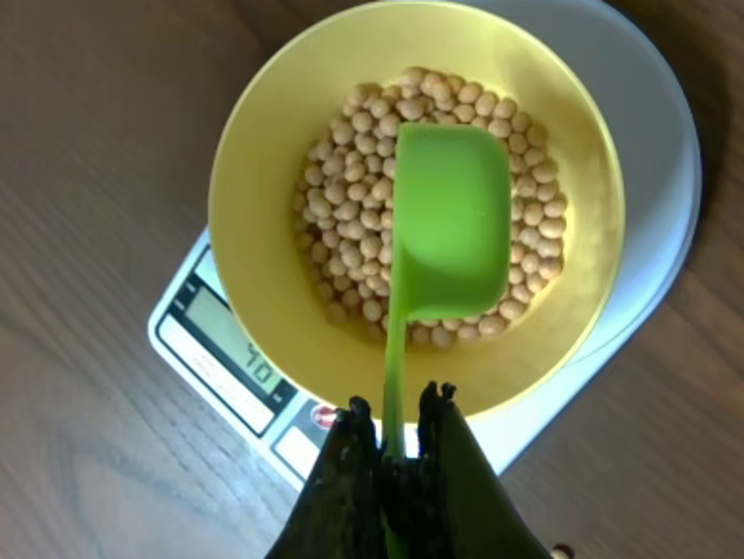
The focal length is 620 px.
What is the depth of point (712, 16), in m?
0.223
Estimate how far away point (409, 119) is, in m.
0.205
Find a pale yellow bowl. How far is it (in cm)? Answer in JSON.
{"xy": [269, 163], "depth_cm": 20.4}
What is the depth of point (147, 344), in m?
0.293
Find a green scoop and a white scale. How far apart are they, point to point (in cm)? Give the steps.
Green scoop: pixel (447, 222), depth: about 11.9 cm
White scale: pixel (657, 144), depth: about 19.4 cm
Gap in the image plane: about 7.9 cm
Depth gap = 19.4 - 11.9 = 7.5 cm
Distance = sqrt(gap in the image plane^2 + depth gap^2) = sqrt(7.9^2 + 7.5^2) = 10.9 cm
